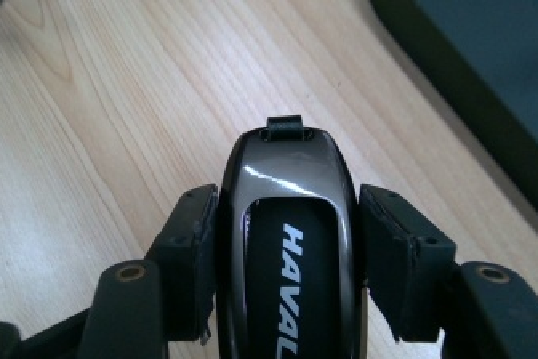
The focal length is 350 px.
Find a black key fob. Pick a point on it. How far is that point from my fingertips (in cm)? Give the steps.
Where the fingertips would meet: pixel (286, 212), depth: about 11.2 cm
Black key fob: pixel (290, 292), depth: about 8.4 cm
Forward = object depth - fingertip depth = 8.4 - 11.2 = -2.8 cm
Right of the fingertips: about -0.1 cm
Down from the fingertips: about 1.8 cm
Straight-line distance = sqrt(forward^2 + right^2 + down^2) = sqrt((-2.8)^2 + (-0.1)^2 + 1.8^2) = 3.3 cm
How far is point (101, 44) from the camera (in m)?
0.20
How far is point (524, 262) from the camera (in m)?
0.17
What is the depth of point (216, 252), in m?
0.09
